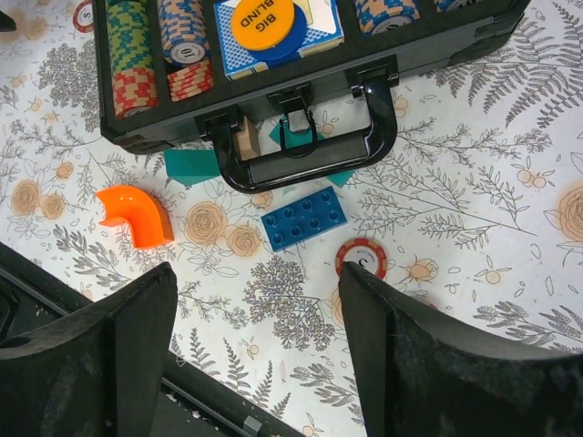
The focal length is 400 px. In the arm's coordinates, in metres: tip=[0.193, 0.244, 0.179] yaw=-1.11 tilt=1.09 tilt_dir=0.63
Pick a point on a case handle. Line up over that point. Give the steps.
Case handle: pixel (307, 164)
Spot straight below the gripper: (328, 284)
Error right in the picture ~ -0.006 m
Error up in the picture ~ 0.087 m
Picture right, in the arm's axes = (cos(yaw), sin(yaw)) = (cos(-1.11), sin(-1.11)) = (0.445, -0.896)
Picture up, in the arm's axes = (-sin(yaw), cos(yaw)) = (0.896, 0.445)
Move = error right * picture right + error up * picture up = -0.006 * (0.445, -0.896) + 0.087 * (0.896, 0.445) = (0.075, 0.044) m
New position = tip + move = (0.193, 0.244) + (0.075, 0.044) = (0.268, 0.288) m
Distance to move = sqrt(0.075**2 + 0.044**2) = 0.087 m
Lined up before moving (within 0.02 m)? 0.087 >= 0.02, so no
